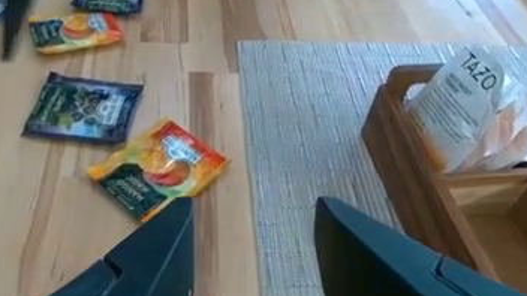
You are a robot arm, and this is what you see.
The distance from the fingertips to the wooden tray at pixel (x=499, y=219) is 26.4 centimeters.
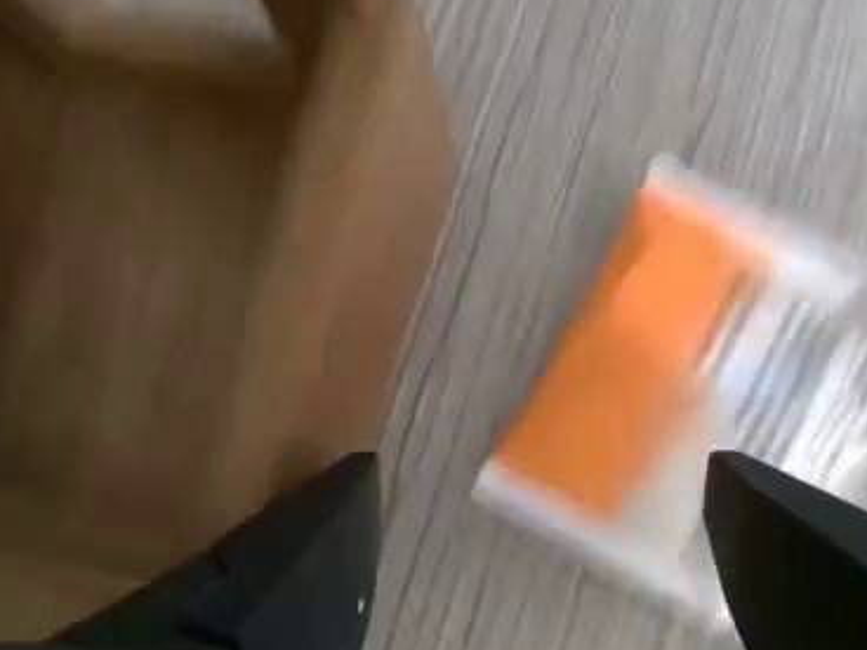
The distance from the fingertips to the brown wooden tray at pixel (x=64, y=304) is 8.9 centimeters.
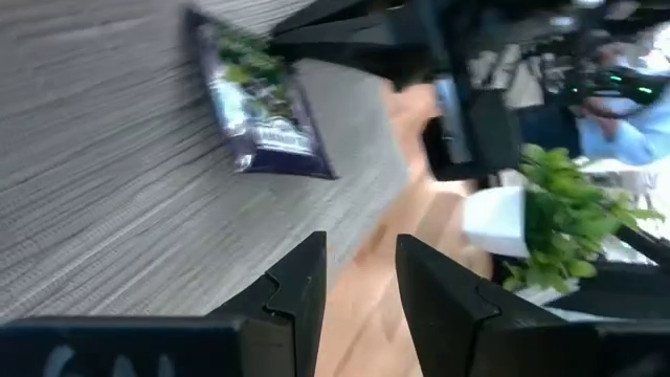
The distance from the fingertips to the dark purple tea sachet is 8.8 centimeters.
